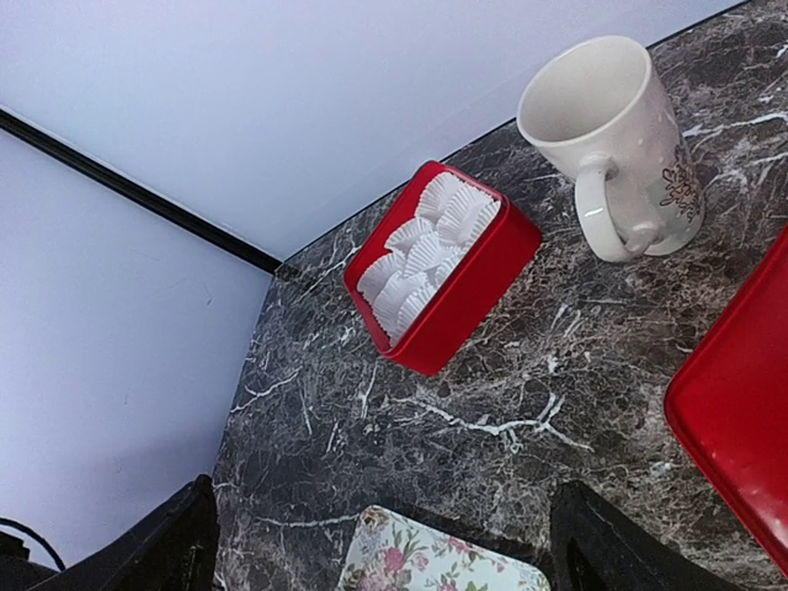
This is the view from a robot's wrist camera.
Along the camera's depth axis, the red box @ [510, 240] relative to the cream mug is farther.
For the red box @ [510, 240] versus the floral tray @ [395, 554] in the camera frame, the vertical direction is up.
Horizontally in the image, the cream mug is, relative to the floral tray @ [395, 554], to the right.
